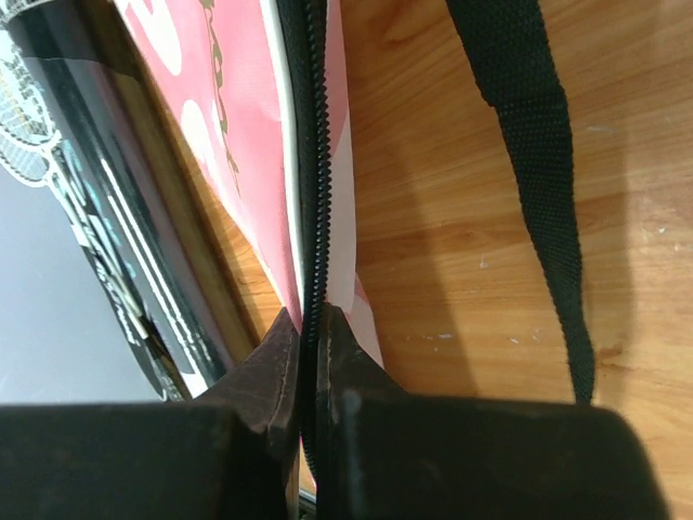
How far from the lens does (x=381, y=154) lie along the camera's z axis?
0.22 meters

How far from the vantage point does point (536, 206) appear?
0.18m

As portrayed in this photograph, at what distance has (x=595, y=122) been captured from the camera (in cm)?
15.8

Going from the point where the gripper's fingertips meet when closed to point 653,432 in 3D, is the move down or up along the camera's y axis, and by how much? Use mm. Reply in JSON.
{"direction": "down", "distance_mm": 54}

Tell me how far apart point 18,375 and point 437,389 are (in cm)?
57.1

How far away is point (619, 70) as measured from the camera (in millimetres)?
147

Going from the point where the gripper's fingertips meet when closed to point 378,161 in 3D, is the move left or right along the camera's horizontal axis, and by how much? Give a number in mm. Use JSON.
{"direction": "right", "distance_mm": 33}

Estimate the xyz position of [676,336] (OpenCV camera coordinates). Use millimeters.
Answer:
(118, 27, 176)

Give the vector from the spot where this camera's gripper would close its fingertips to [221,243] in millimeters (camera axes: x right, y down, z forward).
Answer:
(-82, -31, 214)

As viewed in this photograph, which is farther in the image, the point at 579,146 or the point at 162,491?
the point at 579,146

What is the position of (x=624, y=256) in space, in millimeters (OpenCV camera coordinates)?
(99, -1, 174)

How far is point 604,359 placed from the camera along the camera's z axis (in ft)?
0.65

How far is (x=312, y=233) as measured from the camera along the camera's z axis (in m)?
0.11

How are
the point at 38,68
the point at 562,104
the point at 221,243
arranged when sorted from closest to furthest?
the point at 562,104
the point at 38,68
the point at 221,243

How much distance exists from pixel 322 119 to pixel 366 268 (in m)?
0.17

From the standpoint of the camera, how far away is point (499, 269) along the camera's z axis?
21.0cm

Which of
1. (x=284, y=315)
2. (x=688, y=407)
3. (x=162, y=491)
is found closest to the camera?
(x=162, y=491)

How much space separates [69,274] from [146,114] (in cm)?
41.5

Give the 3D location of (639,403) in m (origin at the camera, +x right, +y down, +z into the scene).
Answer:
(0.119, 0.059, 0.198)

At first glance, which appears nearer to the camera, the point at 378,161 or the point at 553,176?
the point at 553,176

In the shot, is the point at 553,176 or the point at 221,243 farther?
the point at 221,243

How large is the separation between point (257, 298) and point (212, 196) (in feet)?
0.29

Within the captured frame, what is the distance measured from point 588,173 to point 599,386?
0.10 meters

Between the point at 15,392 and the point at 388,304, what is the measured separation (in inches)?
22.17

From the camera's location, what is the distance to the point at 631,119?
5.97 inches

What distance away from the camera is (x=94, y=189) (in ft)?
1.00

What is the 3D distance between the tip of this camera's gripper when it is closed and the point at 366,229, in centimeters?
11.1
